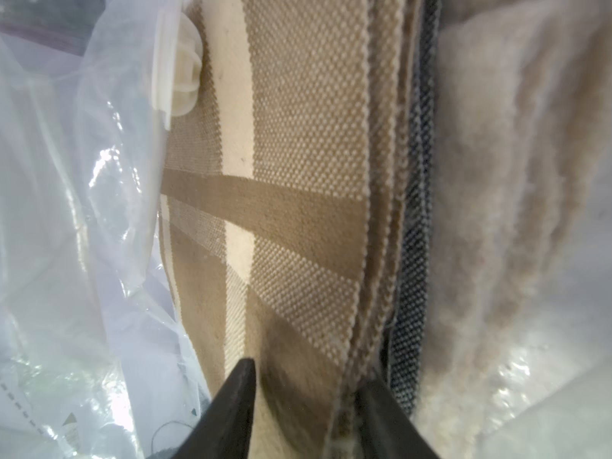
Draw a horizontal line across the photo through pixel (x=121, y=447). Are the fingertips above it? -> yes
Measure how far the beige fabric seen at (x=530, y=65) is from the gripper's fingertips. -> 11 centimetres
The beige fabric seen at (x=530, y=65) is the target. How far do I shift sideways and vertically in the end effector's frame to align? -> 5 centimetres right, 9 centimetres up
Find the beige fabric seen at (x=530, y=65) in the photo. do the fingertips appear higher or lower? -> lower
